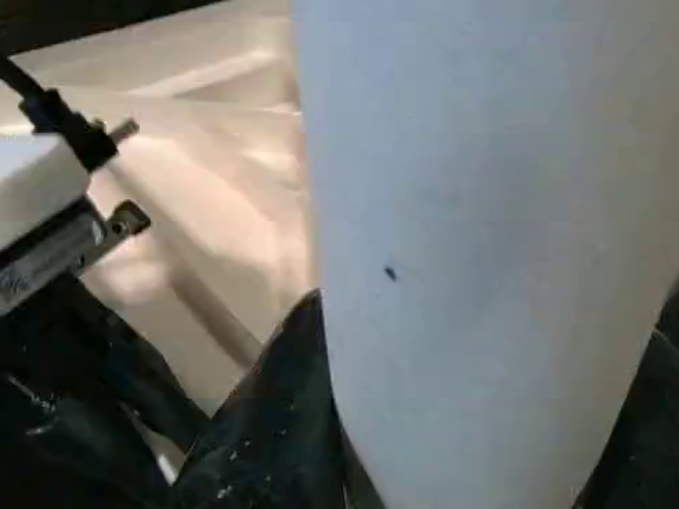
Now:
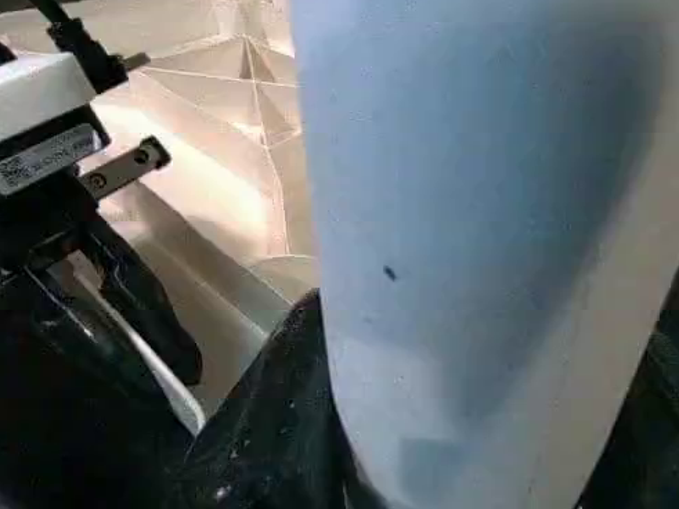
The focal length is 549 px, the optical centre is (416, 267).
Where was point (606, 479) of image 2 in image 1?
on the gripper
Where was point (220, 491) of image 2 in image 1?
on the gripper
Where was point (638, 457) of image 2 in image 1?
on the gripper
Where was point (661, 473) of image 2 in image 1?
on the gripper
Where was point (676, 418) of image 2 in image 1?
on the gripper
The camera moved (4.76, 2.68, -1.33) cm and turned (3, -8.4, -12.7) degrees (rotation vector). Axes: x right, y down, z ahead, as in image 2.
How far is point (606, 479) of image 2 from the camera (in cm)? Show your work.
Match in image 1: it moves with the camera, so can't triangulate
Depth by eye: about 7.7 cm
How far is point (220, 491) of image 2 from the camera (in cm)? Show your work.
Match in image 1: it moves with the camera, so can't triangulate
Depth by eye: about 5.6 cm
